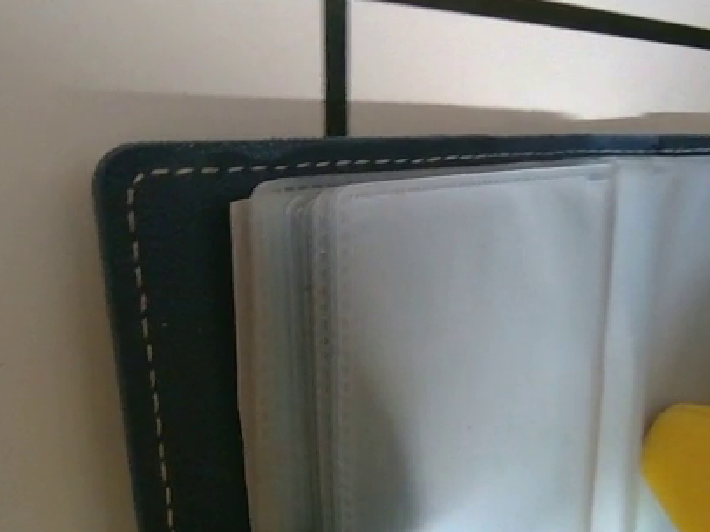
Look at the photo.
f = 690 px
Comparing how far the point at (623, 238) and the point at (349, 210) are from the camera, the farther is the point at (623, 238).
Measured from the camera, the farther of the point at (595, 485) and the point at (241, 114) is the point at (595, 485).
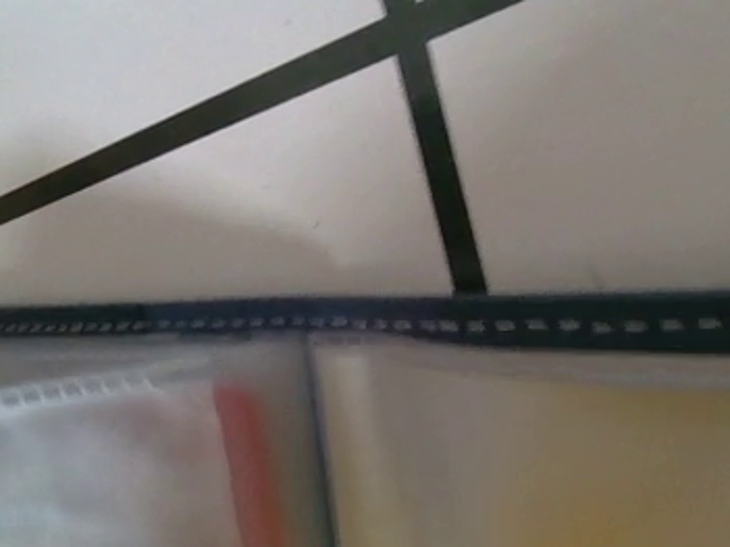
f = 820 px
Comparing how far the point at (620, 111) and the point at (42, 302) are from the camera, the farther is the point at (42, 302).
